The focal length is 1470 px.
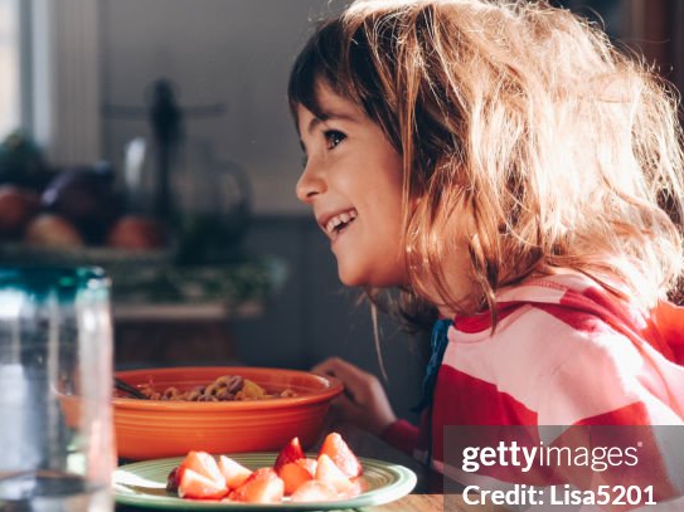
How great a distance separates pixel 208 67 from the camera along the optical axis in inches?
137

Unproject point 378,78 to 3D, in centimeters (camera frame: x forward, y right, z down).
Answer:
(129, 3, -15)

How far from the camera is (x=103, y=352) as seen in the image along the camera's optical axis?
2.11 feet

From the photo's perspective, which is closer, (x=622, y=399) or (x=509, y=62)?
(x=622, y=399)

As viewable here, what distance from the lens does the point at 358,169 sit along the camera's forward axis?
1.31 metres

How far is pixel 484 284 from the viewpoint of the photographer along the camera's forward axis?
119cm

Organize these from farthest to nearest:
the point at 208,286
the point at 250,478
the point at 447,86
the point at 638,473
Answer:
the point at 208,286, the point at 447,86, the point at 638,473, the point at 250,478

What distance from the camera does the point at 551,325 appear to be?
1.07 meters

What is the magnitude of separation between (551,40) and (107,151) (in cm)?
222

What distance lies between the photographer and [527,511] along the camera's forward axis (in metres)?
1.02

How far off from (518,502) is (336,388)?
15cm

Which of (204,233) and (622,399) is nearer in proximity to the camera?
(622,399)

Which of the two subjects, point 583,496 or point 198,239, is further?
point 198,239

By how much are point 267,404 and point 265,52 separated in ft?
8.46

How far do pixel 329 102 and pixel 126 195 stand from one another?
1.91m

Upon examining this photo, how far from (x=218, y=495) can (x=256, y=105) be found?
2.74 metres

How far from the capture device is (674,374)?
3.51 feet

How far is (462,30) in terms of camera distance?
1.30m

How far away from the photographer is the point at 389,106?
129 cm

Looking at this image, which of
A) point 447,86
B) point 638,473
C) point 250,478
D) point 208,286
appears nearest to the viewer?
point 250,478

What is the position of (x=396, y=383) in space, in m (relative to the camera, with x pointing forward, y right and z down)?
(3.47, 0.13, 0.30)

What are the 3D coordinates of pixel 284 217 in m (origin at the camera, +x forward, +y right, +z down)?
(3.52, -0.14, -0.09)

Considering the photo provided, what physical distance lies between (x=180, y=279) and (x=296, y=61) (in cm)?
148
